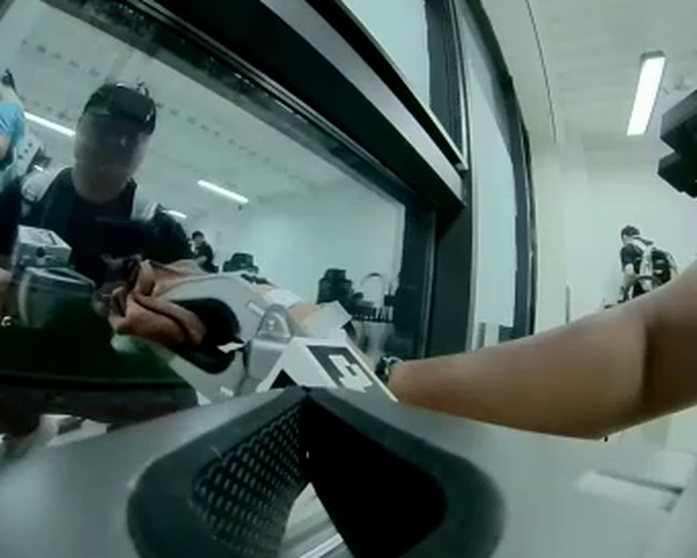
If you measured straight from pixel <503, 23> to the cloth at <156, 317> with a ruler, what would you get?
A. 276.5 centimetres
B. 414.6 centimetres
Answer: A. 276.5 centimetres
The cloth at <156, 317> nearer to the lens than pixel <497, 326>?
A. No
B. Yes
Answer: B. Yes
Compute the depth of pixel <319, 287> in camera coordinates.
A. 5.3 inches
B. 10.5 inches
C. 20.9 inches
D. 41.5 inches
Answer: C. 20.9 inches
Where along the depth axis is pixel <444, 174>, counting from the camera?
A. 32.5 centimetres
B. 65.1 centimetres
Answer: B. 65.1 centimetres
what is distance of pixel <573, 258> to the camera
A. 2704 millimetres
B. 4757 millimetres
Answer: A. 2704 millimetres
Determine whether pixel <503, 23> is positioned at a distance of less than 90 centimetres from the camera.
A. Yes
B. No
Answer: B. No
